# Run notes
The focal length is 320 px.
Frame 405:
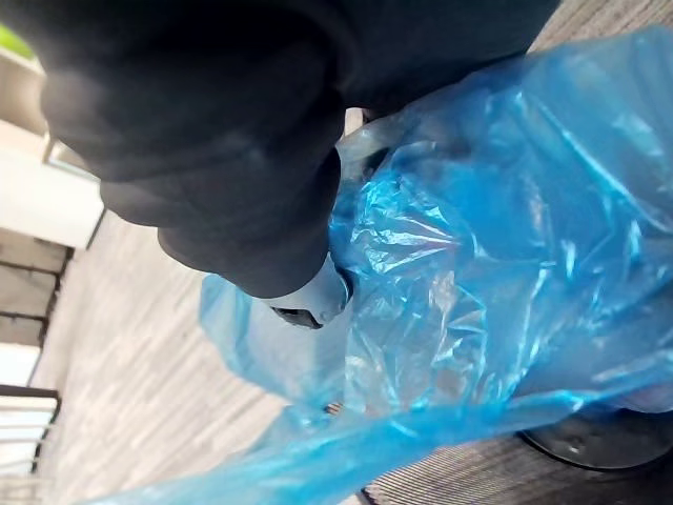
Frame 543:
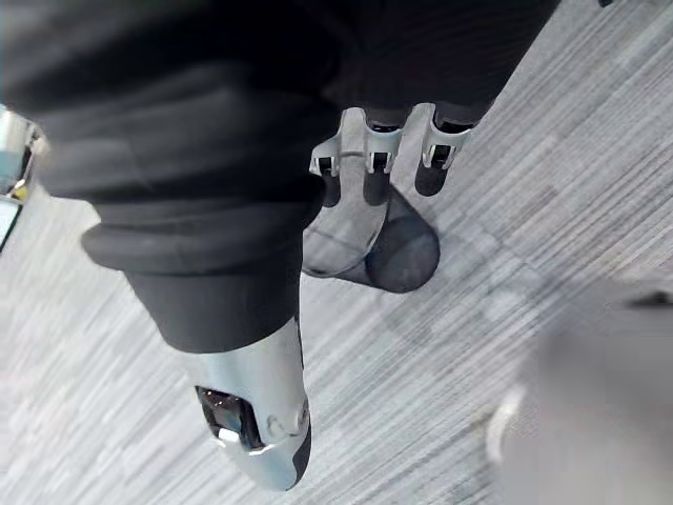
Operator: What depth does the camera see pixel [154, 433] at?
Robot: 103.2 centimeters
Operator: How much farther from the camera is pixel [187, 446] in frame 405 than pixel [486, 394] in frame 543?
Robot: 43.8 centimeters
